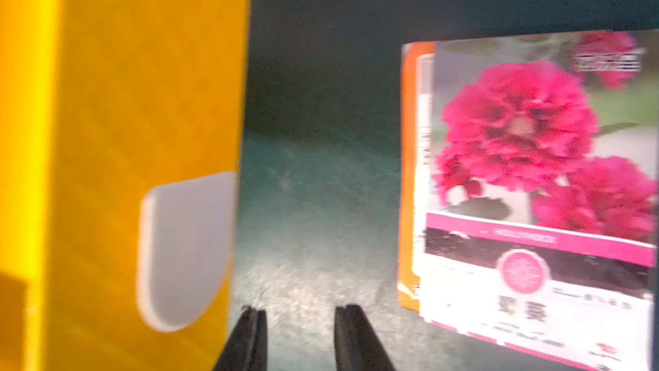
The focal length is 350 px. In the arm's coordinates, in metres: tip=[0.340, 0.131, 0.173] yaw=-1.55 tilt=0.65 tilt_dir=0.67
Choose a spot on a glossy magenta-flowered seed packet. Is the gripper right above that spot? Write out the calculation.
Glossy magenta-flowered seed packet: pixel (531, 211)
Where the gripper would land: (399, 227)
Gap right in the picture ≈ 0.076 m
Gap up in the picture ≈ 0.015 m
Picture right, in the arm's axes = (cos(yaw), sin(yaw)) = (cos(-1.55), sin(-1.55)) = (0.021, -1.000)
Picture up, in the arm's axes = (-sin(yaw), cos(yaw)) = (1.000, 0.021)
Move = gap right × picture right + gap up × picture up = 0.076 × (0.021, -1.000) + 0.015 × (1.000, 0.021) = (0.017, -0.076) m
Target = tip + move = (0.340, 0.131) + (0.017, -0.076) = (0.357, 0.055) m
Distance to move = √(0.017² + (-0.076)²) = 0.078 m
Lined up (within 0.02 m)? 0.078 ≥ 0.02, so no
